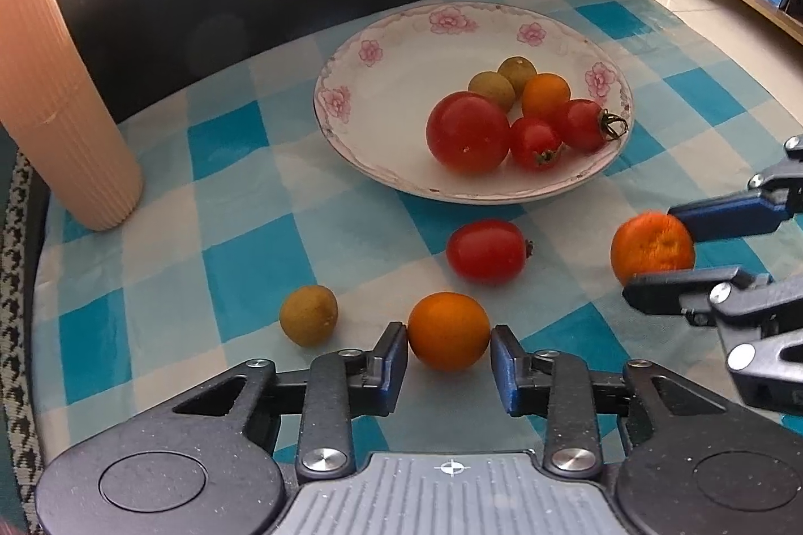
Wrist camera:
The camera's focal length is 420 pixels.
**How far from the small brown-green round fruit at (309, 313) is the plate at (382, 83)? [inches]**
6.4 in

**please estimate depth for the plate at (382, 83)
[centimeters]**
26.0 cm

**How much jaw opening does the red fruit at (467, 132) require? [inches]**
1.7 in

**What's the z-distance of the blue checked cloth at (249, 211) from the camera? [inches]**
8.6 in

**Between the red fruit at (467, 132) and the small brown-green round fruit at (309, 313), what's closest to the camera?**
the small brown-green round fruit

